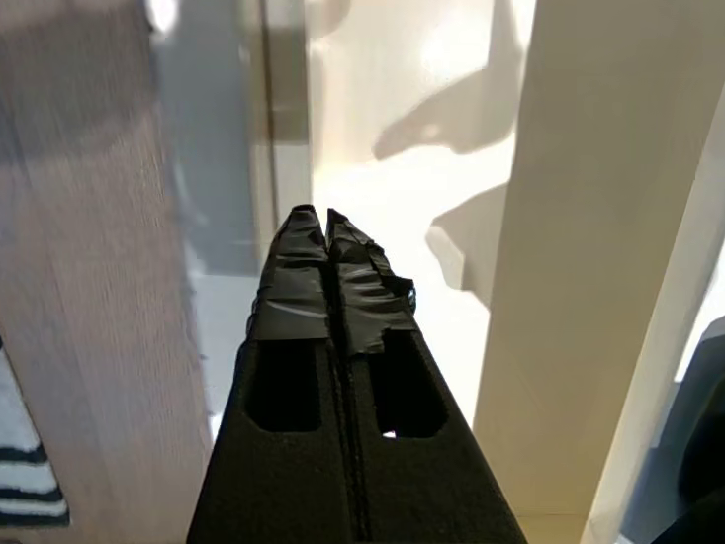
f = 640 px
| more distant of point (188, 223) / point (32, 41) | Point (188, 223). |
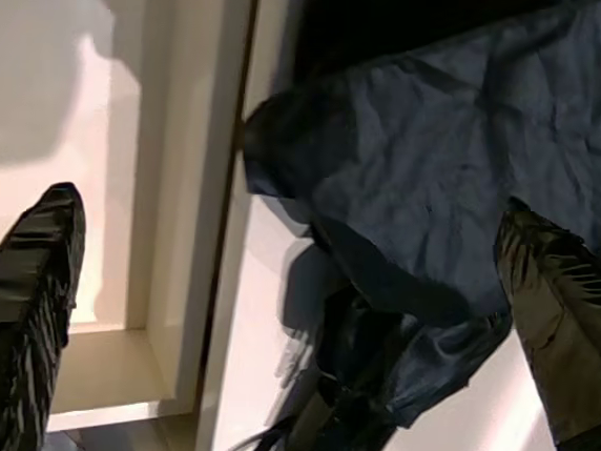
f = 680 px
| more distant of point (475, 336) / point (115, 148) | Point (115, 148). |
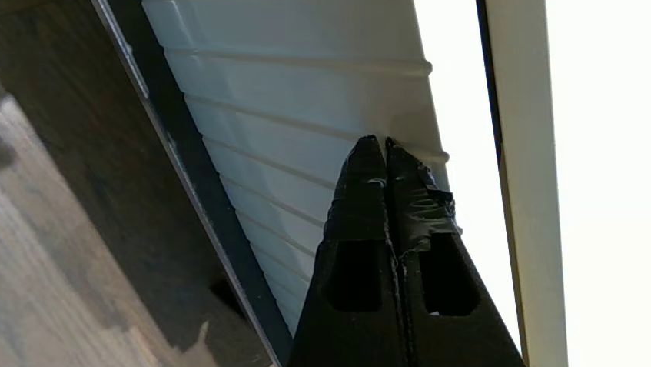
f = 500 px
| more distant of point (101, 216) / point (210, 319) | Point (210, 319). |
